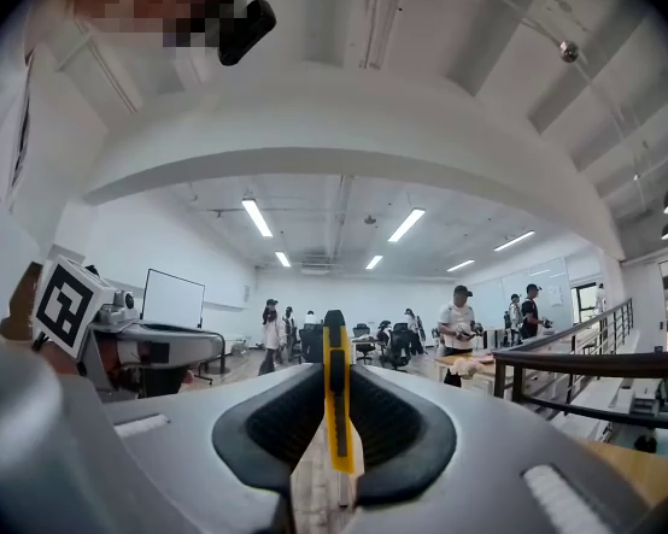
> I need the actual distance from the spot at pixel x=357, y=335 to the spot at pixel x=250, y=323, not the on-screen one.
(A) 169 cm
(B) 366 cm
B
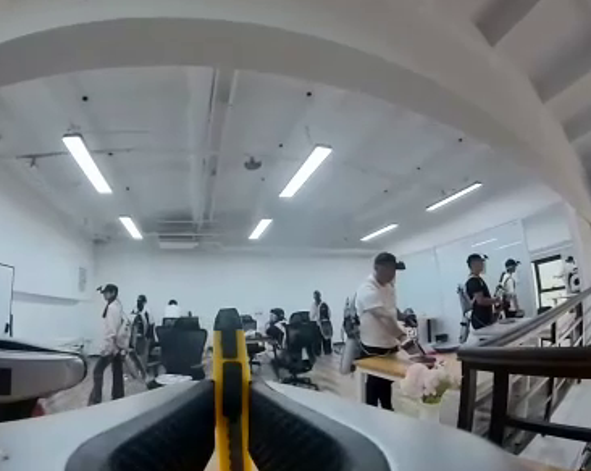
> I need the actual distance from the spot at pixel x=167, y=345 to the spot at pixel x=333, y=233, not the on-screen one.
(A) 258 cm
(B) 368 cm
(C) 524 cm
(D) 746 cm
C
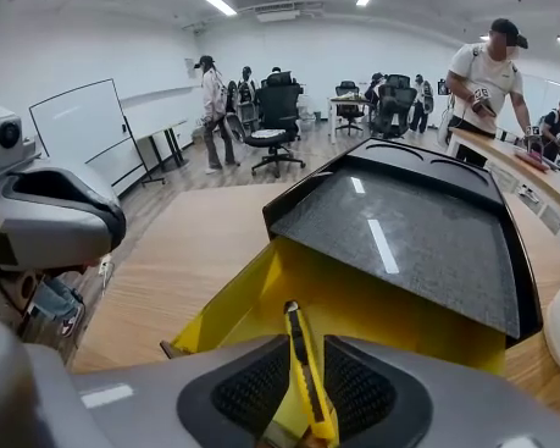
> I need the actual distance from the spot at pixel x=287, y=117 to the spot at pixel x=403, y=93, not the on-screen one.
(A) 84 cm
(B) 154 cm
B
